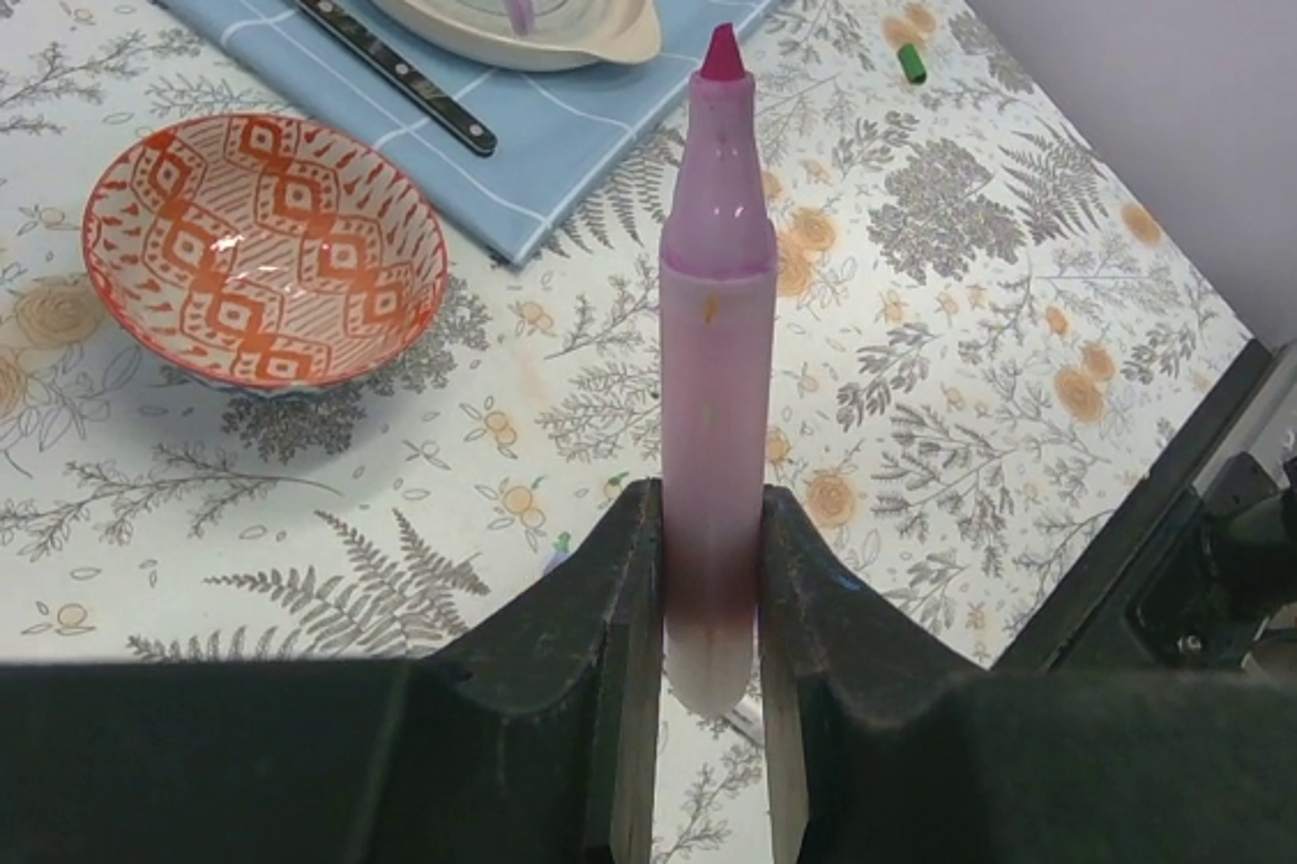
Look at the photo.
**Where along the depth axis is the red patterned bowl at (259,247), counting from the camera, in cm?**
36.3cm.

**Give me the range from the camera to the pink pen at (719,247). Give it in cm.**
10.1cm.

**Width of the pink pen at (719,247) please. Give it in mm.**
13mm.

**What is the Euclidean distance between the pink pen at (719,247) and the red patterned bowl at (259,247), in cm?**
32.4cm.

